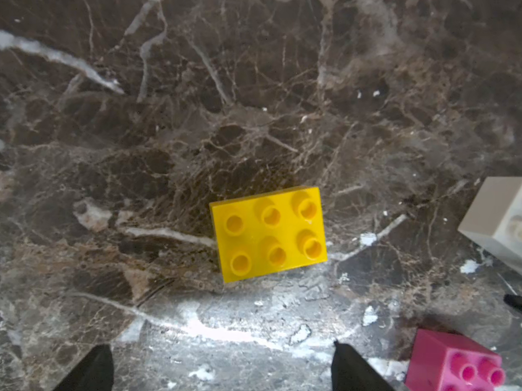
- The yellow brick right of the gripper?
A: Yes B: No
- A: Yes
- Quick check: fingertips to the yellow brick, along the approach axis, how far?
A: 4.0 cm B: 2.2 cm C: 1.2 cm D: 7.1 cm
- A: 4.0 cm
